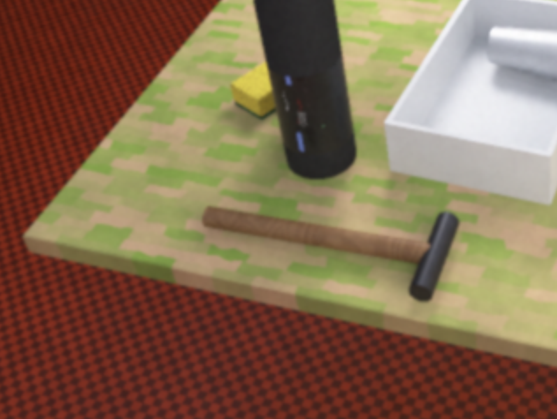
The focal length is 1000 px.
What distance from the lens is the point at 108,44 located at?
2622 mm

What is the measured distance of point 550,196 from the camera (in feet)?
3.665

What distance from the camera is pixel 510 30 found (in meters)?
1.270

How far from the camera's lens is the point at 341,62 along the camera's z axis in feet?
3.734

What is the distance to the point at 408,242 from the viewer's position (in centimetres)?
108.6

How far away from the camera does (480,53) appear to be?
4.417ft

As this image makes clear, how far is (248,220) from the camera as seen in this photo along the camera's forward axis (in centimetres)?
115.4

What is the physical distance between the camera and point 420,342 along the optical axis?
1770 mm

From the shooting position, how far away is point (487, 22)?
135.2 cm

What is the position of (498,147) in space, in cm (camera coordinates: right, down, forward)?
(24.5, -6.9, 110.0)
